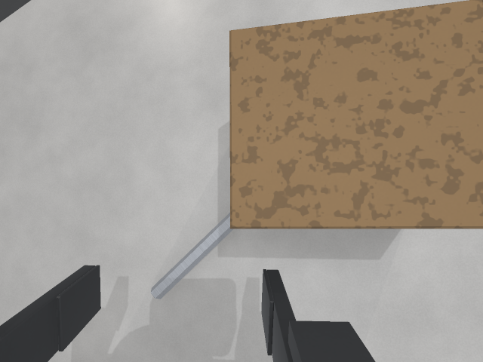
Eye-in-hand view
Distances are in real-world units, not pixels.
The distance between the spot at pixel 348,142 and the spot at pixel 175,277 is 4.7 in.
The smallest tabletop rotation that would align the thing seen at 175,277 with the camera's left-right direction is 43 deg.
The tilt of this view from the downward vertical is 12 deg.
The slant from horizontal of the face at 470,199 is 0 deg.
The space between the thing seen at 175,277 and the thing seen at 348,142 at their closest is 0.3 in.
